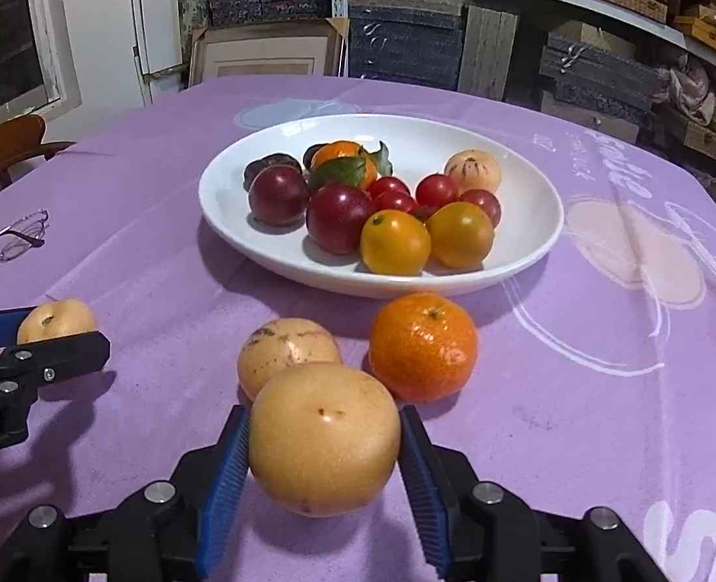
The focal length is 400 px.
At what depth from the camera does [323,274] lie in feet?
0.605

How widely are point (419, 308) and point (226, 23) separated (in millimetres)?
1750

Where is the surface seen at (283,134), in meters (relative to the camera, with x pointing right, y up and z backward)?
(-0.065, 0.143, -0.341)

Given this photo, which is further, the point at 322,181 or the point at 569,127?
the point at 569,127

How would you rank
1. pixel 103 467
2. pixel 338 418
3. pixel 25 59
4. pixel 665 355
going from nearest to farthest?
pixel 338 418 → pixel 103 467 → pixel 665 355 → pixel 25 59

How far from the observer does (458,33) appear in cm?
110.8

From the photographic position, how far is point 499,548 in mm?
57

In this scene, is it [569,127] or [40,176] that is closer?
[40,176]

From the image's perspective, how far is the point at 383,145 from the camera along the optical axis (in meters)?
0.285

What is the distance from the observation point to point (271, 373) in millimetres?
151

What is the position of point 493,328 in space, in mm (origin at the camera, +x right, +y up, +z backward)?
(76, -20, -215)

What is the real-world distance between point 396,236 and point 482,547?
0.159 metres

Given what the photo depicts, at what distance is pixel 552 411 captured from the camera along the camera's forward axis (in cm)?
17.4

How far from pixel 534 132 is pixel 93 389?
1.888ft

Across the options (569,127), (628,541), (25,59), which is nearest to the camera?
(628,541)

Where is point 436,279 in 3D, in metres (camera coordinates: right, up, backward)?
(0.036, 0.006, -0.183)

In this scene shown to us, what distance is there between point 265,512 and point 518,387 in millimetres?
131

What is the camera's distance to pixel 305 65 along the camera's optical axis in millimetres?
1242

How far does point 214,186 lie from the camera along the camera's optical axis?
26.5cm

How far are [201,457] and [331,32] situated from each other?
1421 millimetres

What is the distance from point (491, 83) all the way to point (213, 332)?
133.9cm

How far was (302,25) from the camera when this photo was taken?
46.88 inches

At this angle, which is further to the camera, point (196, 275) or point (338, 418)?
point (196, 275)
